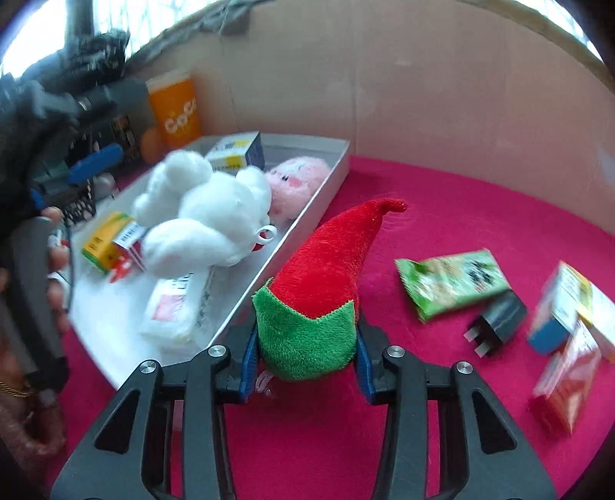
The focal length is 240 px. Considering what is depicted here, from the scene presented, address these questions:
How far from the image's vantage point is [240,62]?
27.0 centimetres

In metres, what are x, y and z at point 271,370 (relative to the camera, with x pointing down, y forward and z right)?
(0.049, 0.089, -0.014)

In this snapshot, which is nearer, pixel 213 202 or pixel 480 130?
pixel 213 202

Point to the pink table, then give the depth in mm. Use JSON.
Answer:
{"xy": [442, 200], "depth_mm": 229}

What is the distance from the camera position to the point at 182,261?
0.369 ft

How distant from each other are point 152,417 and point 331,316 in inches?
2.89

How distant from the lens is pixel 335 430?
99mm

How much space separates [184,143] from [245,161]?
0.192 m

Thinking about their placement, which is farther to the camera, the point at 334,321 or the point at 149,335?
the point at 149,335

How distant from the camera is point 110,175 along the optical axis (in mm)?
301

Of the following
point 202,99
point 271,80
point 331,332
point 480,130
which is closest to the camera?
point 331,332

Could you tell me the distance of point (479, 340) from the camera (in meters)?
0.119

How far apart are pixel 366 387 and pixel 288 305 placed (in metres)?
0.043

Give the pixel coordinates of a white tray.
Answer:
(308, 227)

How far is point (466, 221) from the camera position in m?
0.201

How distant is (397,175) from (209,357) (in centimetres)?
28.2

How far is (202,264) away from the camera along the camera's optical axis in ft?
0.410

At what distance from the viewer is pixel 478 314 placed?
0.436 feet

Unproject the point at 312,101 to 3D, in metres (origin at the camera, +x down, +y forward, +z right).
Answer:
(-0.213, 0.287, 0.009)
